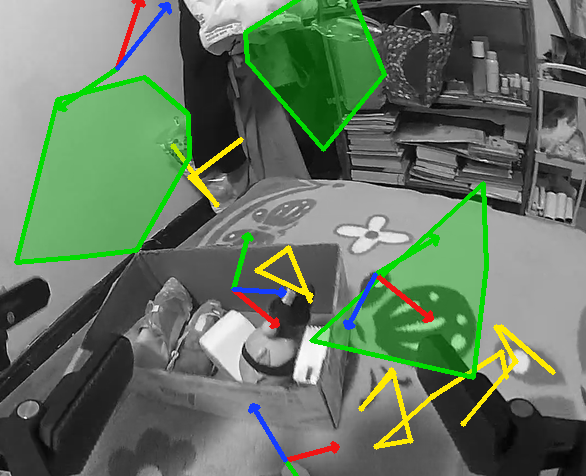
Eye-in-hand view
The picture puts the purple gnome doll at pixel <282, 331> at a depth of 0.262 m.
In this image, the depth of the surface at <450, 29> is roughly 0.743 m.
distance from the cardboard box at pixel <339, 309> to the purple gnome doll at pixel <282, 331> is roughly 0.052 m
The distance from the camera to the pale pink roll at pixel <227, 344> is 0.305 m.
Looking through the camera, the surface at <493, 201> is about 1.061 m away.
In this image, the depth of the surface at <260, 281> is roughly 0.367 m.
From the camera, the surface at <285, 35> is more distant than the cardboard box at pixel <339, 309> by 0.791 m.
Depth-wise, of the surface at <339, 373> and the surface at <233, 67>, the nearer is the surface at <339, 373>.
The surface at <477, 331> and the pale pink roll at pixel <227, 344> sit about 0.266 m from each other.
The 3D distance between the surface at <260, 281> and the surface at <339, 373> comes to 0.136 m.
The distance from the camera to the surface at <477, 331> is 0.321 m.
